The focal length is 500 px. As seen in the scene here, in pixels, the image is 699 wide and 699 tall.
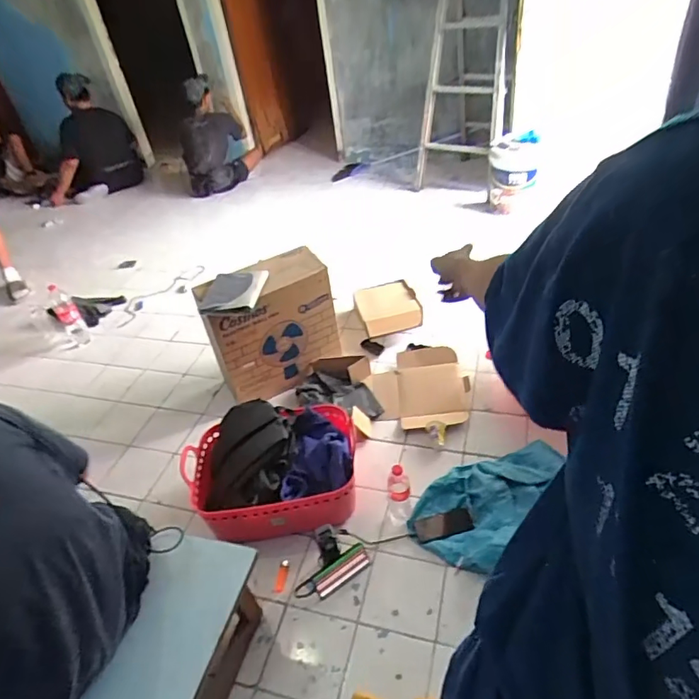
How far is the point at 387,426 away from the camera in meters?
1.772

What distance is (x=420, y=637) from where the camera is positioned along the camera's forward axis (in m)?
1.252

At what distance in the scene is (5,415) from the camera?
0.817 meters

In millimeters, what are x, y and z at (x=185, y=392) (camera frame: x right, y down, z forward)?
(-669, 176, 2042)

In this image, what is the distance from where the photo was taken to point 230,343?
1.762 metres

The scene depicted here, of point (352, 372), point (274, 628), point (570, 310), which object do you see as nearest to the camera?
point (570, 310)

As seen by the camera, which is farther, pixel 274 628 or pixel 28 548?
pixel 274 628

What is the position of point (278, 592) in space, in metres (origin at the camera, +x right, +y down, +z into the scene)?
(-0.195, 0.665, 1.368)

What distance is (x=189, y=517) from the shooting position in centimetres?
157.7

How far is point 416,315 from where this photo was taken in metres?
2.183

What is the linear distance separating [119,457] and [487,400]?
134.6 cm

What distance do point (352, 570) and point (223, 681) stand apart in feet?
1.334

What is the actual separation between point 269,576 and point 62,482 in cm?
74.6

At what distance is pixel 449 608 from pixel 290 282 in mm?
1141

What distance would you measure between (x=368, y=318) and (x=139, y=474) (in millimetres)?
1091

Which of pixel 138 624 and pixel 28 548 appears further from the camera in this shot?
pixel 138 624

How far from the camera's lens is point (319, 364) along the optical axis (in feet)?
6.538

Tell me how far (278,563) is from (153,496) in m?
0.523

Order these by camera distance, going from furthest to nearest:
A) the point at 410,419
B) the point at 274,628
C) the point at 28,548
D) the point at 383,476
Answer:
the point at 410,419 > the point at 383,476 > the point at 274,628 > the point at 28,548

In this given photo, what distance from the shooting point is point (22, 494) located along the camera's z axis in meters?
0.781

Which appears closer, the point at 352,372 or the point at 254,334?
the point at 254,334

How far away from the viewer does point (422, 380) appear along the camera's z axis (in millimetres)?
1955

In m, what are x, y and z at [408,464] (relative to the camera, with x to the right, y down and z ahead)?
(0.201, 0.393, 1.710)
